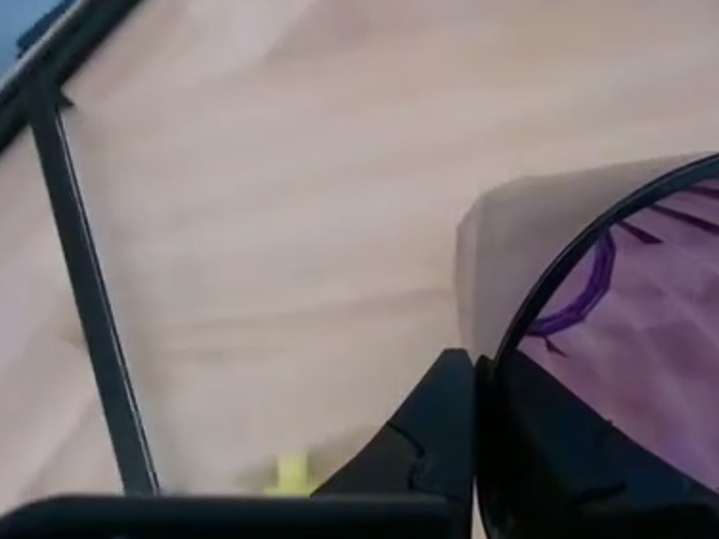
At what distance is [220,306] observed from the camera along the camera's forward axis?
0.302 m

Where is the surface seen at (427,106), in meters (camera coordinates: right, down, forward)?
(0.036, -0.086, 0.324)

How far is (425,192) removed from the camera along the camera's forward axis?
319mm

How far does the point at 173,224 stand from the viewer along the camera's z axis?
0.305 meters

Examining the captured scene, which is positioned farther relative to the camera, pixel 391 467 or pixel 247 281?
pixel 247 281

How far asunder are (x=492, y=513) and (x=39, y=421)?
41.4 centimetres

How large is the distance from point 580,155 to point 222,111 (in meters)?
0.188

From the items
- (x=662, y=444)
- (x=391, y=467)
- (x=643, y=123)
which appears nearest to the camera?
(x=391, y=467)

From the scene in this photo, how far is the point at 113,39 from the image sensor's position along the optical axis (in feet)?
1.548

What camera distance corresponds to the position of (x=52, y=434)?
42.9 cm

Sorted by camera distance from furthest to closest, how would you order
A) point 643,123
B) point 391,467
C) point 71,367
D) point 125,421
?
point 71,367 > point 643,123 > point 125,421 > point 391,467

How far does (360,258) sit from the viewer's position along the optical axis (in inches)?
12.35

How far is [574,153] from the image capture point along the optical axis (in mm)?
325

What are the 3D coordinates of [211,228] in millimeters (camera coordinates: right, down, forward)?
(-71, -20, 308)

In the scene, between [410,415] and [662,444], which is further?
[662,444]

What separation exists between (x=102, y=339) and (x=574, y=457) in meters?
0.275

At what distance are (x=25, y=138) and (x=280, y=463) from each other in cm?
31.0

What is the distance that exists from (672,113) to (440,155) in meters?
0.136

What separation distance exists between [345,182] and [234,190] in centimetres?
5.5

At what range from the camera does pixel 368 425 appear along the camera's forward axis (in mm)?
301

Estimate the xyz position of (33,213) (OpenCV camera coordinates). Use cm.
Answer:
(-22.2, -3.9, 44.8)

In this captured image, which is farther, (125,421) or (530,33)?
(530,33)

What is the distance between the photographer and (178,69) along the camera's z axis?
47.1cm
